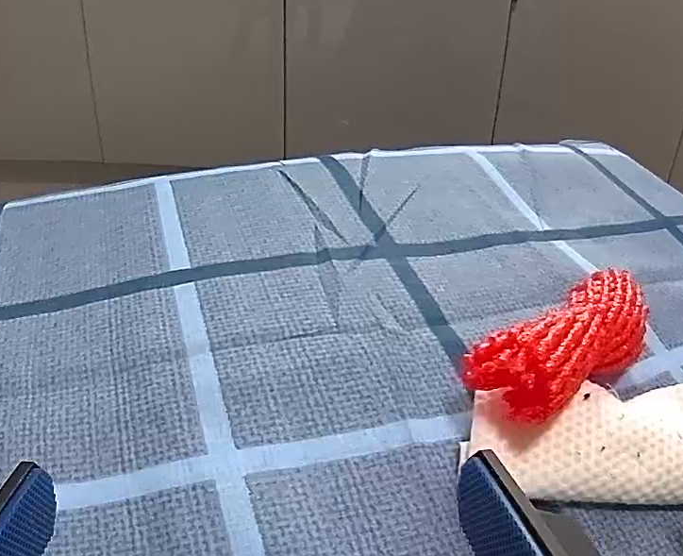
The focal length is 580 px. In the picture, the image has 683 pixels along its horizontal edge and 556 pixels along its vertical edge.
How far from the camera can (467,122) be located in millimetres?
1134

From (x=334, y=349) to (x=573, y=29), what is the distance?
1013mm

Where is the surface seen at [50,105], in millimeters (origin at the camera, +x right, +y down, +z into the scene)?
(-651, -407, 1175)

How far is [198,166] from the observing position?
4.107 ft

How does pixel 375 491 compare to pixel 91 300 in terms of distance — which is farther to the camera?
pixel 91 300

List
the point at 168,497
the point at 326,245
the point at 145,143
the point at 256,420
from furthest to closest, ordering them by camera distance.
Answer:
the point at 145,143
the point at 326,245
the point at 256,420
the point at 168,497

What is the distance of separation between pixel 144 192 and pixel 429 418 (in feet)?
0.694

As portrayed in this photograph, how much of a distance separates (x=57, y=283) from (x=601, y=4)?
1.078m

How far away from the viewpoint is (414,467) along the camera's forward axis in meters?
0.195

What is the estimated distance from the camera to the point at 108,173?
128.2 centimetres

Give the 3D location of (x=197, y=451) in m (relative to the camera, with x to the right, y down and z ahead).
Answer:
(-0.049, 0.060, 0.190)

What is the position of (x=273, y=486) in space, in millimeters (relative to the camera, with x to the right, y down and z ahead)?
(-21, 69, 183)

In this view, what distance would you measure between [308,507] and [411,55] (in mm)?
1026

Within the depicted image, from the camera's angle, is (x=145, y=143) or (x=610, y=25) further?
(x=145, y=143)

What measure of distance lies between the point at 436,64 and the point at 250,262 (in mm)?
919

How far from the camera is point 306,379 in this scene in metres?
0.221

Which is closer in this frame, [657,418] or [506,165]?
[657,418]

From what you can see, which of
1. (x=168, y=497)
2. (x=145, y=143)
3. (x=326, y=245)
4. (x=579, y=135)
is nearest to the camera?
(x=168, y=497)

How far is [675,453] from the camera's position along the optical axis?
182 mm

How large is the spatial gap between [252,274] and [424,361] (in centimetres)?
9.0

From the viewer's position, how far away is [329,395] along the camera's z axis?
21.6cm

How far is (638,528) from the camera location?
0.590 feet

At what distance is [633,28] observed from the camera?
0.964 m
